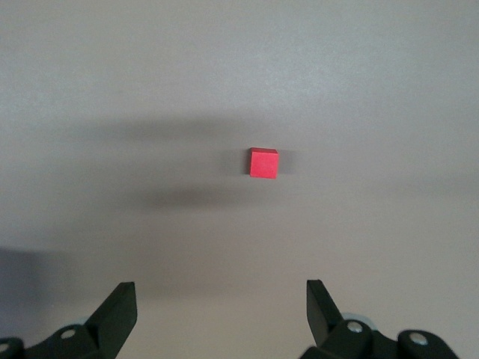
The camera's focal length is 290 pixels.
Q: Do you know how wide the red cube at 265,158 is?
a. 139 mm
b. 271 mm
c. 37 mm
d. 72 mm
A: c
